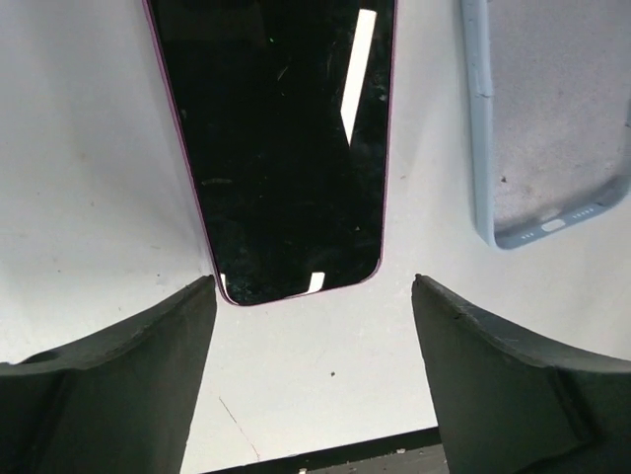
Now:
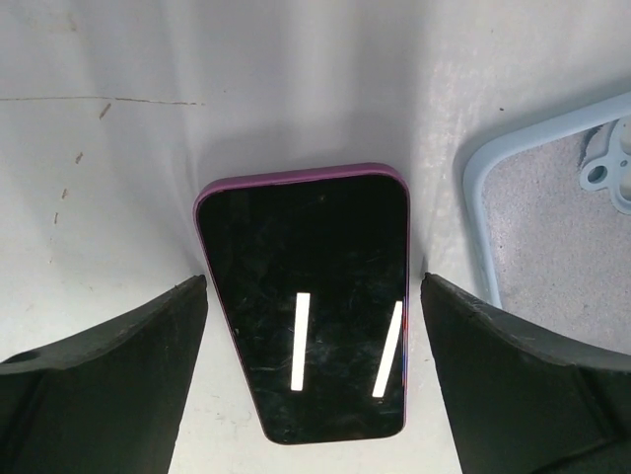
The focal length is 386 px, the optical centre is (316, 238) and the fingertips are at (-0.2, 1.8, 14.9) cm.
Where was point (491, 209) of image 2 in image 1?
out of view
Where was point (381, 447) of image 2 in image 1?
[350, 299]
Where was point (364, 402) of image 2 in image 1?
[338, 230]
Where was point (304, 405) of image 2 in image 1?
[269, 243]
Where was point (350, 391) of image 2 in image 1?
[323, 214]
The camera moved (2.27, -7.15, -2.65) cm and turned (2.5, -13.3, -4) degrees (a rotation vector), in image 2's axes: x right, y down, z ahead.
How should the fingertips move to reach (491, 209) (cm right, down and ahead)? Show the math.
Same point in image 1: out of view, so can't triangulate
Depth by eye ≈ 13.8 cm
Right of the camera = (x - centre x) * depth / focal length = (491 - 316) * 13.8 / 386 = 6.3 cm
Down from the camera = (y - centre y) * depth / focal length = (209 - 238) * 13.8 / 386 = -1.0 cm
Offset = (right, down, depth) - fingertips = (6.3, -1.0, 13.8) - (-0.2, 1.8, 14.9) = (6.5, -2.8, -1.1) cm
Is that point where the fingertips would close? no
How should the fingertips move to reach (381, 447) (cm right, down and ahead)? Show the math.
Same point in image 1: (350, 299)
Lens distortion: small
With the camera's turn undone = (350, 299) rotated by (-2.5, 13.3, 4) degrees = (439, 325)
Parallax in y = 325 - 447 = -122 px
Pixels from centre = 325 - 238 = 87 px
Depth = (focal length * move down - pixels from centre * move ahead) / parallax = (386 * (-7.15) - 87 * (-2.65)) / (-122) = (-2759.9 - (-230.55)) / (-122) = -2529.35 / (-122) = 20.7 cm
Right of the camera ≈ 3.5 cm
Down from the camera ≈ 11.4 cm
Offset = (right, down, depth) - fingertips = (3.5, 11.4, 20.7) - (-0.2, 1.8, 14.9) = (3.7, 9.6, 5.8) cm
Is that point where the fingertips would close? no
